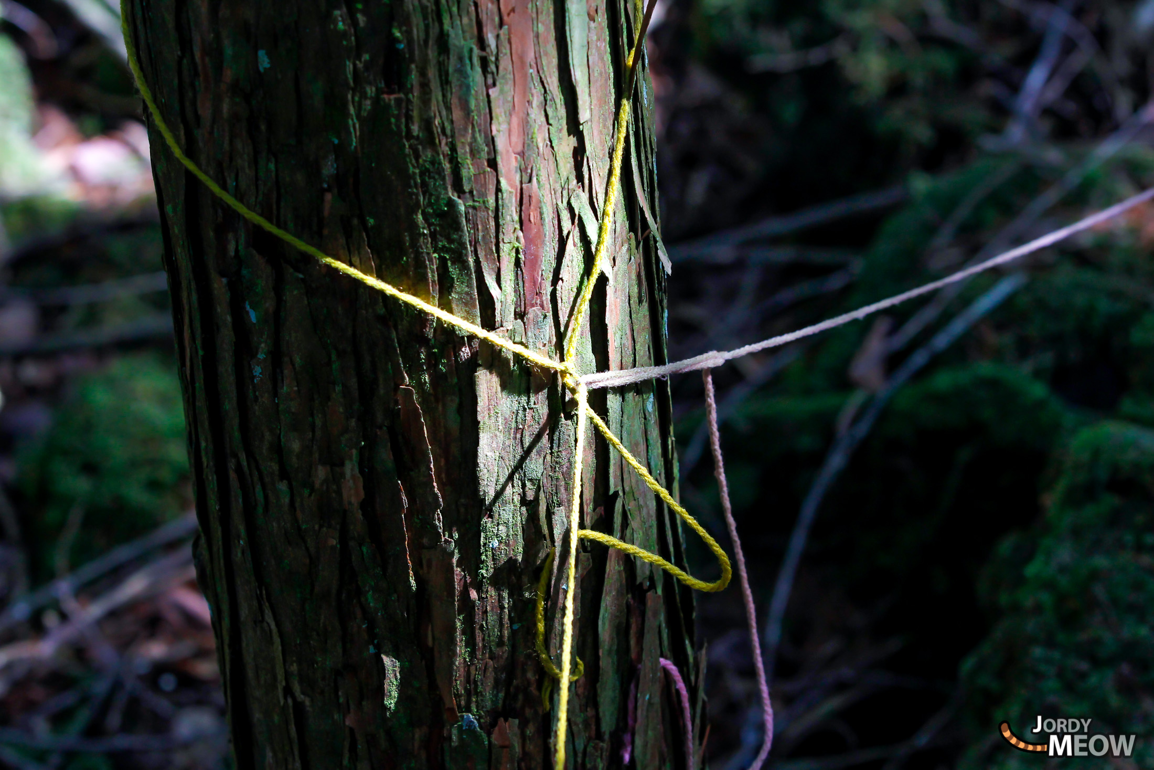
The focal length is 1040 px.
Input: Distance of the twig @ (x=853, y=440) from the lens, in m? No need to be exact. Number only.
Output: 0.78
